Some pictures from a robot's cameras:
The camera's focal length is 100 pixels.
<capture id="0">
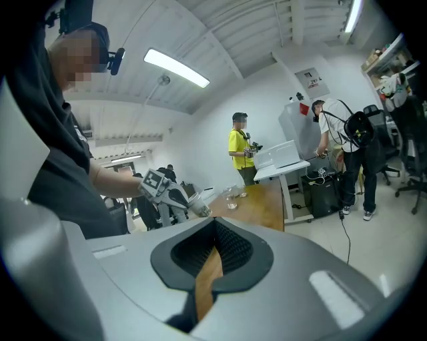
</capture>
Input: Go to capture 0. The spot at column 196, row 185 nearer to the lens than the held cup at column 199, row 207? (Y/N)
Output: N.
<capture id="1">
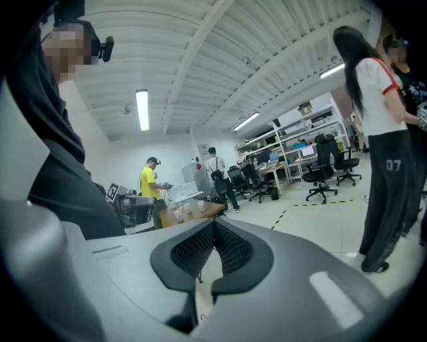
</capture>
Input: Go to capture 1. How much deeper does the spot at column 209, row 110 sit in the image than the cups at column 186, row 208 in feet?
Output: 5.8 feet.
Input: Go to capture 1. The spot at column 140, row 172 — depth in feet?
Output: 7.8 feet.
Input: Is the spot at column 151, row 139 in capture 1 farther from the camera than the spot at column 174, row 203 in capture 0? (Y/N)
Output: Y.
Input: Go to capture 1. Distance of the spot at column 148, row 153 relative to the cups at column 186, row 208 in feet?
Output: 7.9 feet.
